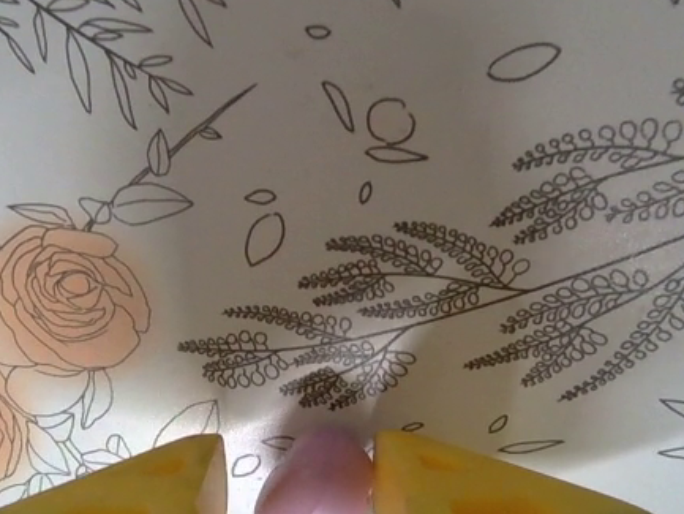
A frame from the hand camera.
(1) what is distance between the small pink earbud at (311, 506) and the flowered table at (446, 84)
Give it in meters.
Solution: 0.061 meters
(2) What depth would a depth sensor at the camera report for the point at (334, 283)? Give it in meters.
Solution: 0.087 meters
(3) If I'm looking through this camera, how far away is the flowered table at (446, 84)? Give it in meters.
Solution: 0.073 meters
